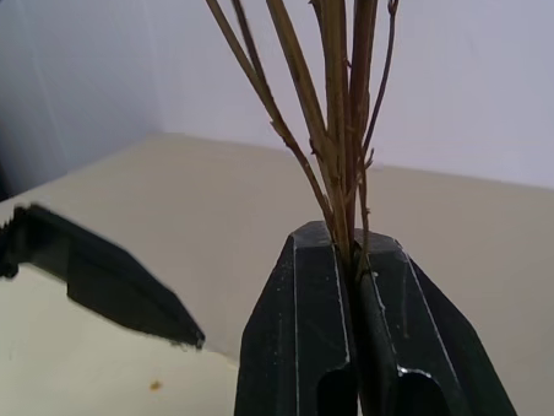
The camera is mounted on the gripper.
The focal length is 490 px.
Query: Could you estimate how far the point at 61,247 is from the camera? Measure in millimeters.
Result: 167 millimeters
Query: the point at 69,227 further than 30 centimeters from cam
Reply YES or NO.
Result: NO
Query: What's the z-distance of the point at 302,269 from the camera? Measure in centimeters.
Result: 7.3 centimeters
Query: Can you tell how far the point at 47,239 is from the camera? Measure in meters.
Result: 0.169 meters
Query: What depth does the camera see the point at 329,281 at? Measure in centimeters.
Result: 7.0 centimeters
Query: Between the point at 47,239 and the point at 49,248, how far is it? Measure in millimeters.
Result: 3 millimeters
